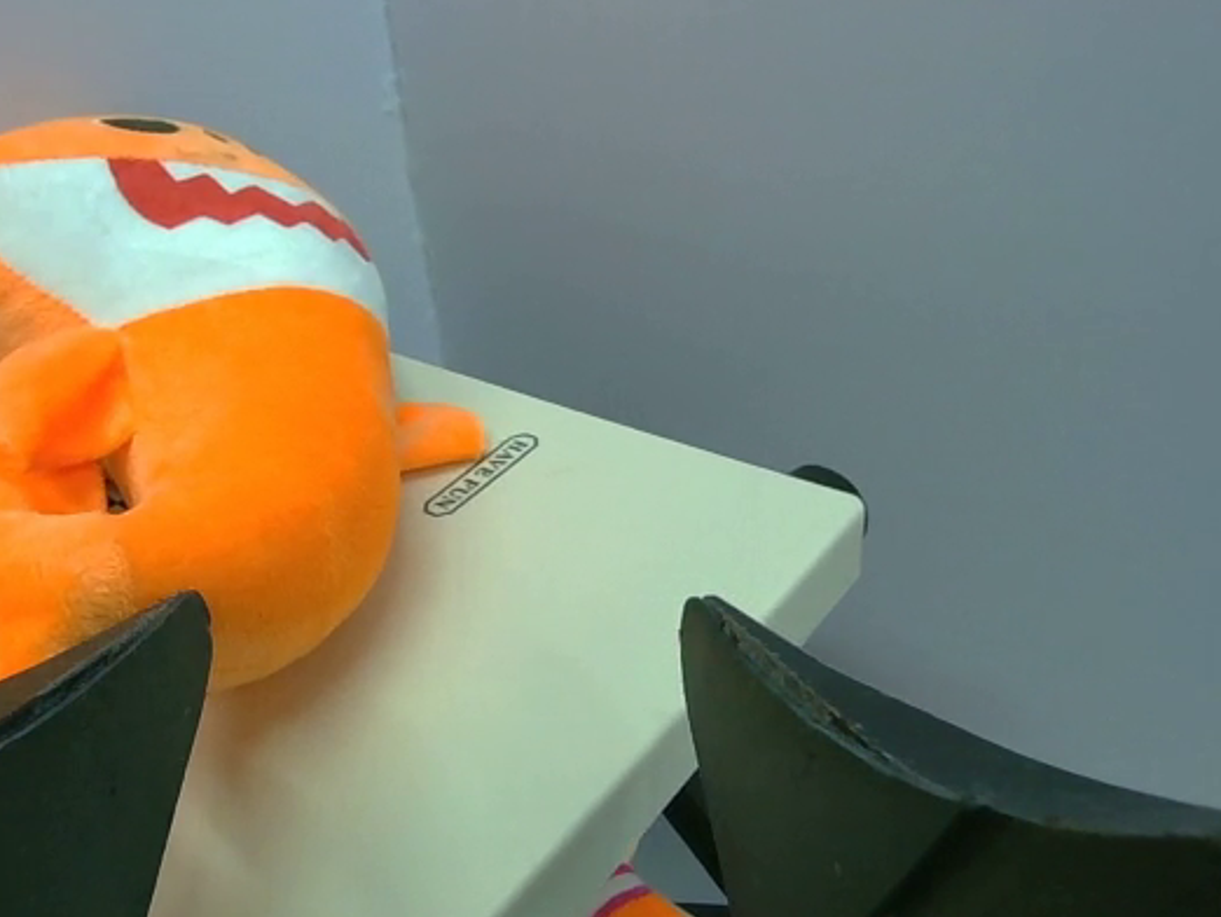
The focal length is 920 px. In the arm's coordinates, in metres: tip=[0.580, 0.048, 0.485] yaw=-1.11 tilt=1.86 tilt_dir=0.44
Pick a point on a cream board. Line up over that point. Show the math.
Cream board: at (408, 810)
Going straight down, the gripper lands at: (463, 749)
Offset right in the image: about -0.009 m
Offset up in the image: about -0.012 m
Image right, in the arm's axes = (cos(yaw), sin(yaw)) = (cos(-1.11), sin(-1.11)) = (0.445, -0.896)
Image up, in the arm's axes = (-sin(yaw), cos(yaw)) = (0.896, 0.445)
Move = offset right * image right + offset up * image up = -0.009 * (0.445, -0.896) + (-0.012) * (0.896, 0.445) = (-0.015, 0.003) m
Goal = tip + move = (0.580, 0.048) + (-0.015, 0.003) = (0.565, 0.051) m
Distance to move = sqrt((-0.015)^2 + 0.003^2) = 0.015 m
Lined up before the move (within 0.02 m)? 0.015 < 0.02, so yes
